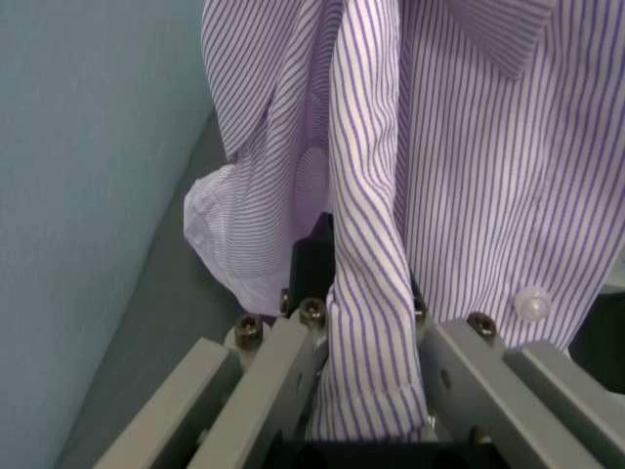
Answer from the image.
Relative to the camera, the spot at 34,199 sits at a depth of 40 centimetres.
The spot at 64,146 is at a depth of 43 centimetres.
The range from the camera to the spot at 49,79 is 40 centimetres.
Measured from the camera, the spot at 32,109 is 39 centimetres away.
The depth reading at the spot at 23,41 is 37 centimetres.
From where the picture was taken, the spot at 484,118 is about 15 centimetres away.
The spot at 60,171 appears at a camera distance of 43 centimetres.
